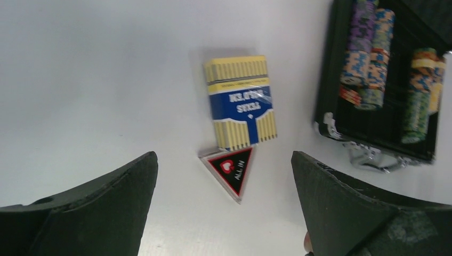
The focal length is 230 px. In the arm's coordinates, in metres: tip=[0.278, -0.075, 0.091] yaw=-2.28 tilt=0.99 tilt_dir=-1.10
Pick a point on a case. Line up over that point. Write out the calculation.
Case: at (413, 34)
Spot straight below the gripper: (182, 147)
Offset right in the picture ≈ 0.388 m
Offset up in the picture ≈ 0.174 m
Picture right, in the arm's axes = (cos(yaw), sin(yaw)) = (cos(-2.28), sin(-2.28)) = (-0.651, -0.759)
Picture up, in the arm's axes = (-sin(yaw), cos(yaw)) = (0.759, -0.651)
Move = offset right * picture right + offset up * picture up = 0.388 * (-0.651, -0.759) + 0.174 * (0.759, -0.651) = (-0.121, -0.408) m
Target = tip + move = (0.278, -0.075) + (-0.121, -0.408) = (0.157, -0.483) m
Distance to move = sqrt((-0.121)^2 + (-0.408)^2) = 0.426 m
Lined up to begin with (within 0.02 m)? 0.426 >= 0.02, so no
